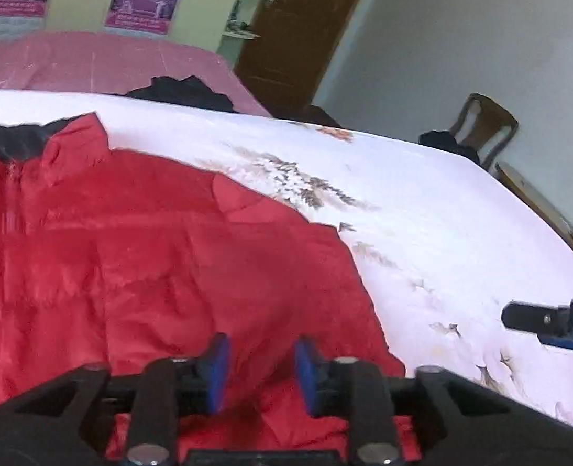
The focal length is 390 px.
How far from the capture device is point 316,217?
390 millimetres

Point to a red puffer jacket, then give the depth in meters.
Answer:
[64, 272], 0.196 meters

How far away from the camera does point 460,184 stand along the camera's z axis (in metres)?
0.72

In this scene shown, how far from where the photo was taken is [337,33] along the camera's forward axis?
2773 mm

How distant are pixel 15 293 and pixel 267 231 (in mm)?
183

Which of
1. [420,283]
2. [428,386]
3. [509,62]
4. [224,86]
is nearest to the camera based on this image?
[428,386]

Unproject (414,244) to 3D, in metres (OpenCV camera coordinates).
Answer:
(0.146, 0.012, 0.433)

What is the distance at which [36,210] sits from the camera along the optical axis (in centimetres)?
22.0

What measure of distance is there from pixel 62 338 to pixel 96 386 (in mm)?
106

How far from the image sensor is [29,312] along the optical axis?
168mm

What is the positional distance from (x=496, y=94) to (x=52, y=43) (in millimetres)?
2211

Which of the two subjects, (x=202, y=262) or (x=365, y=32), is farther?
(x=365, y=32)

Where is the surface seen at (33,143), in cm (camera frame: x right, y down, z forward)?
(-20.4, -7.5, 26.7)

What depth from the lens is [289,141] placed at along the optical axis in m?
0.52

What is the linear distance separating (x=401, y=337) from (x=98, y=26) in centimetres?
213.1

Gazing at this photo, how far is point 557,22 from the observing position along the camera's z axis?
1530 mm

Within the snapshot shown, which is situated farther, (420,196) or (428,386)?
(420,196)

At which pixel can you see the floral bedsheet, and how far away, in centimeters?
(431, 230), 48.4 centimeters

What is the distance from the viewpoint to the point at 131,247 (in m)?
0.23
